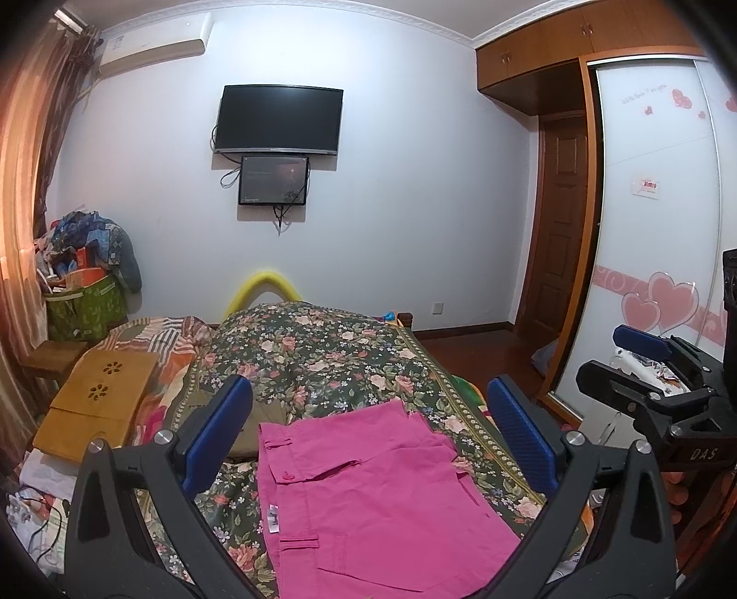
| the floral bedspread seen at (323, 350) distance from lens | 82cm |
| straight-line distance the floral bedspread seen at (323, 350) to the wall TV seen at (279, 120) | 132cm |
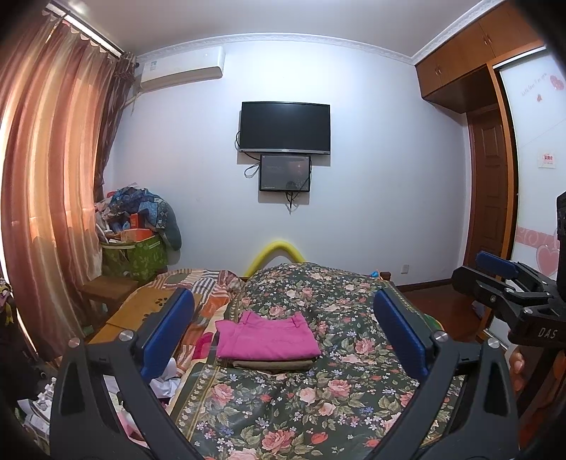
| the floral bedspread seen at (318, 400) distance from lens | 32cm |
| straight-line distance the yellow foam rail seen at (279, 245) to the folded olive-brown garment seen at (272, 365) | 135cm |
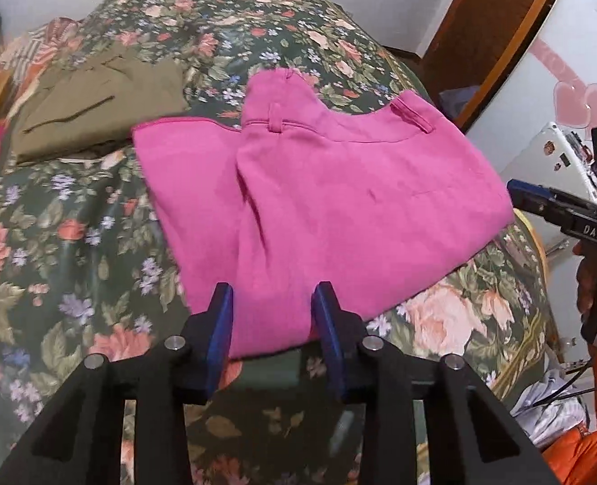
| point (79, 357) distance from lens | 14cm |
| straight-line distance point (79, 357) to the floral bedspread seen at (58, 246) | 9cm |
